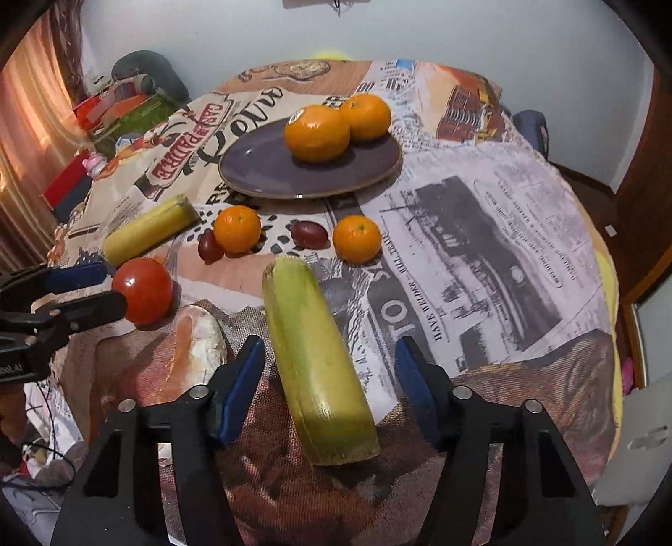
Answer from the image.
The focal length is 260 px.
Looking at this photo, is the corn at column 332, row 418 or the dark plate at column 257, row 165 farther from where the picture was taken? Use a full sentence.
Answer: In terms of distance to the camera, between the corn at column 332, row 418 and the dark plate at column 257, row 165 the larger belongs to the dark plate.
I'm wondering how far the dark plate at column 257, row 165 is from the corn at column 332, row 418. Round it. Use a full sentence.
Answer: Measured point to point, the corn at column 332, row 418 and the dark plate at column 257, row 165 are 10 in apart.
